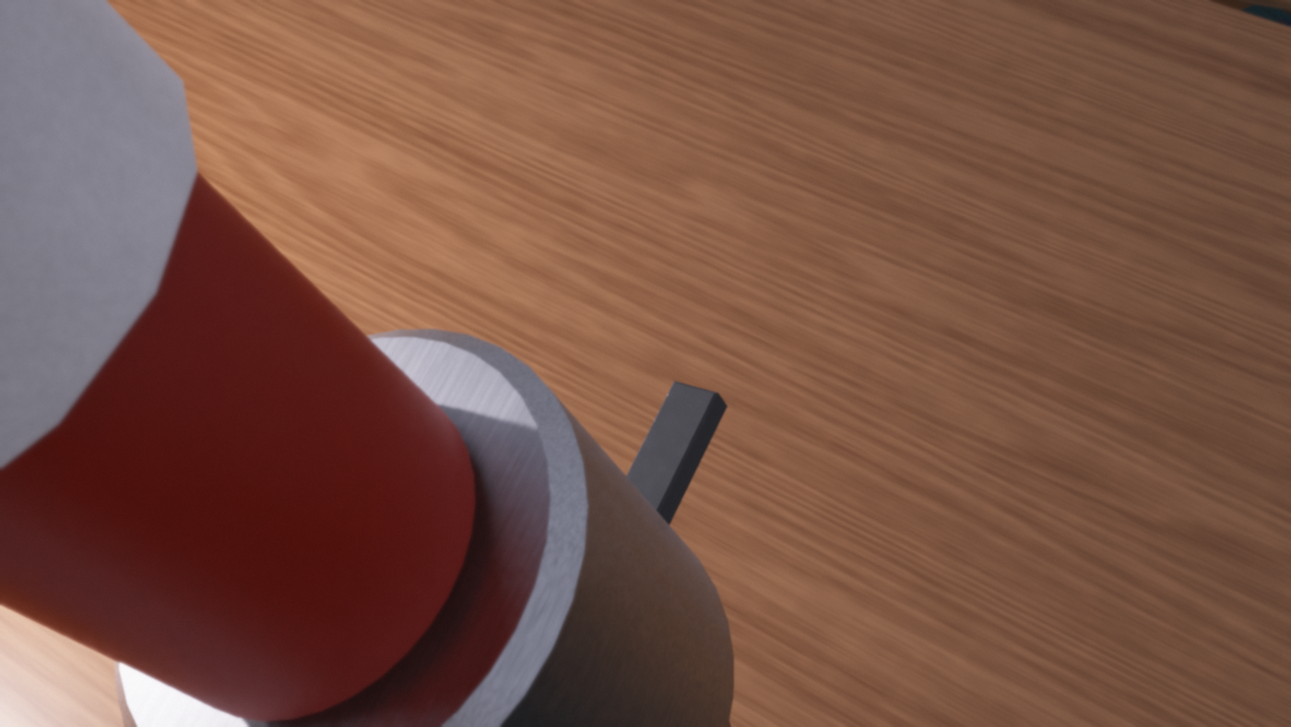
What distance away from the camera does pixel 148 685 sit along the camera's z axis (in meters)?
0.175

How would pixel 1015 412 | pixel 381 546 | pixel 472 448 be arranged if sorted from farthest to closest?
pixel 1015 412 → pixel 472 448 → pixel 381 546

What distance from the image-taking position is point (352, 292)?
60.2 centimetres

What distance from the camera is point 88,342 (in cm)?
10.8

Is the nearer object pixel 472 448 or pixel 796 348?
pixel 472 448

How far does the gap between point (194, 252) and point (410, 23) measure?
623 millimetres

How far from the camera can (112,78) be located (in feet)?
0.360

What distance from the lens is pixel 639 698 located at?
0.180 m

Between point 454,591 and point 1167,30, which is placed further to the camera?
point 1167,30

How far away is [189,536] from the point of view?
0.129 meters

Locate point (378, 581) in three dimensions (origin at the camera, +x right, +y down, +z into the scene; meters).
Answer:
(-0.029, 0.024, 0.150)

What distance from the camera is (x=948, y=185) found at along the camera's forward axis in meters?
0.631

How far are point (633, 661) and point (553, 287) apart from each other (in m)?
0.431

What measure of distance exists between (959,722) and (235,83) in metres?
0.470

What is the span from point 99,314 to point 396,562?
0.175ft

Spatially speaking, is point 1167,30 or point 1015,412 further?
point 1167,30

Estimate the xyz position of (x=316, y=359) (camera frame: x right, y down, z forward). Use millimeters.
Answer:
(-34, 0, 139)

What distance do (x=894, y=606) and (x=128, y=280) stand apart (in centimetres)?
42.3

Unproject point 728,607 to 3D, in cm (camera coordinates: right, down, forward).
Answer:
(3.1, 9.0, 50.1)

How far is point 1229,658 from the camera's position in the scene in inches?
18.97

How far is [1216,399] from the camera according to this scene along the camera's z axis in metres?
0.551

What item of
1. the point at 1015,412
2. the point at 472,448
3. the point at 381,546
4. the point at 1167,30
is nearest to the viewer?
the point at 381,546
